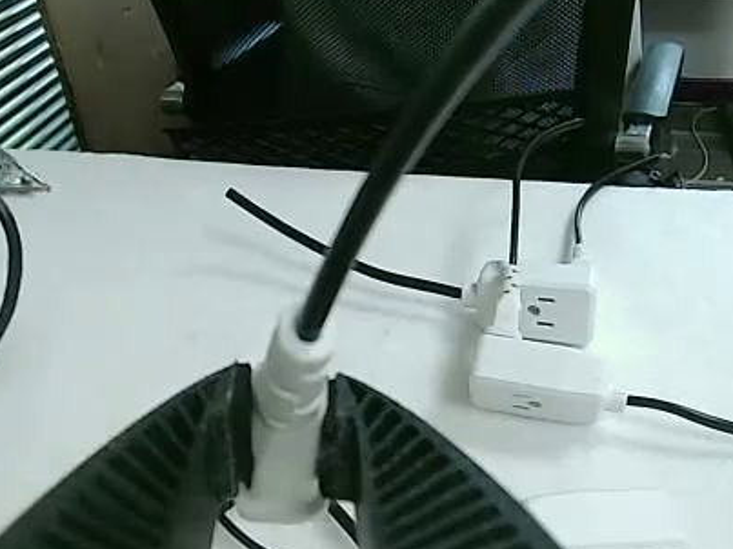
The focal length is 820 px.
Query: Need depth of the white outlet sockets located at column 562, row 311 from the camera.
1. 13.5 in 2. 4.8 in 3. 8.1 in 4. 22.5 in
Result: 1. 13.5 in
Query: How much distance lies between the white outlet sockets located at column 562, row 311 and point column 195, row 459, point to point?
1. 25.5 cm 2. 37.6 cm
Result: 1. 25.5 cm
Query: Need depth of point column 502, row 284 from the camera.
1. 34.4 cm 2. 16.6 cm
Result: 1. 34.4 cm
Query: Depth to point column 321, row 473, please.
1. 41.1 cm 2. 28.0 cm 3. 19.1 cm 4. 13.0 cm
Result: 4. 13.0 cm
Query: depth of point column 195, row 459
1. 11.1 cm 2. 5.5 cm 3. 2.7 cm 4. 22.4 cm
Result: 1. 11.1 cm
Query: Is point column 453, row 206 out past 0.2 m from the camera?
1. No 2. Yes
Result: 2. Yes
